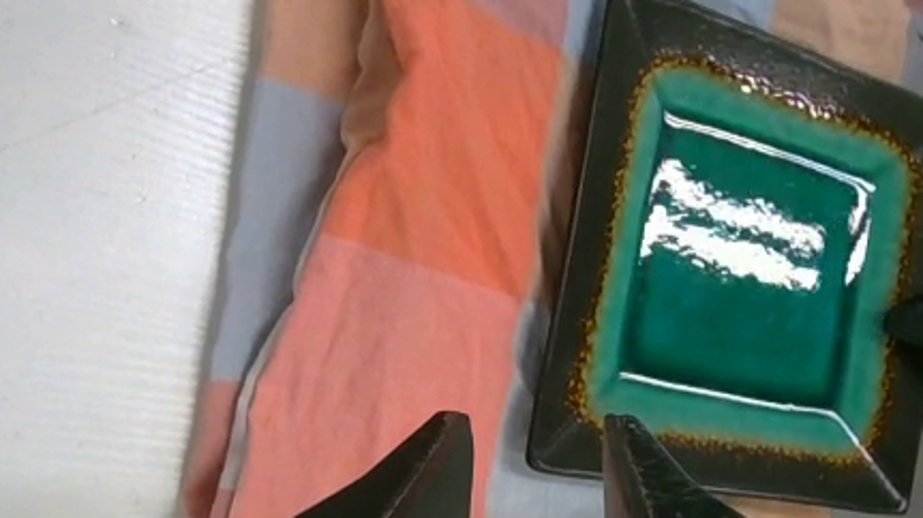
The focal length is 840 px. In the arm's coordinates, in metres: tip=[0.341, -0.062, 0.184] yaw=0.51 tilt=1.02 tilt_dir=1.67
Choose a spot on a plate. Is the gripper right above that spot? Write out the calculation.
Plate: at (752, 240)
Where the gripper would land: (290, 389)
Offset right in the image ~ 0.213 m
Offset up in the image ~ 0.063 m
Image right, in the arm's axes = (cos(yaw), sin(yaw)) = (cos(0.51), sin(0.51)) = (0.873, 0.488)
Image up, in the arm's axes = (-sin(yaw), cos(yaw)) = (-0.488, 0.873)
Move = offset right * image right + offset up * image up = 0.213 * (0.873, 0.488) + 0.063 * (-0.488, 0.873) = (0.155, 0.159) m
Target = tip + move = (0.341, -0.062) + (0.155, 0.159) = (0.496, 0.097) m
Length of the move = sqrt(0.155**2 + 0.159**2) = 0.222 m
Lined up (within 0.02 m)? 0.222 >= 0.02, so no
